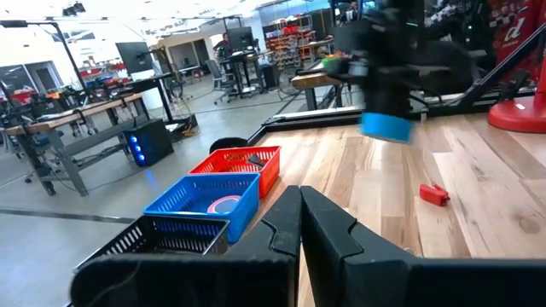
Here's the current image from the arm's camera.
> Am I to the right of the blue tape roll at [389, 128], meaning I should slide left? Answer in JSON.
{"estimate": false}
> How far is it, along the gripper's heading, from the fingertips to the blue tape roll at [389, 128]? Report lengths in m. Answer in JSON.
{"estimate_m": 0.234}
